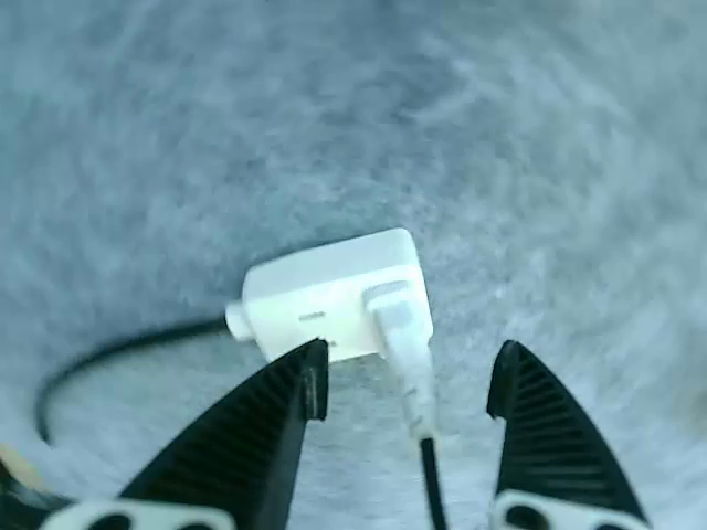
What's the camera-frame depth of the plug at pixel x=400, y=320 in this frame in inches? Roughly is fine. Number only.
5
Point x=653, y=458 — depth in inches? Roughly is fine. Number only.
8
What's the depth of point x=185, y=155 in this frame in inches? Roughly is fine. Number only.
5
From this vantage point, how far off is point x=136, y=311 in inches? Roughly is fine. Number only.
6
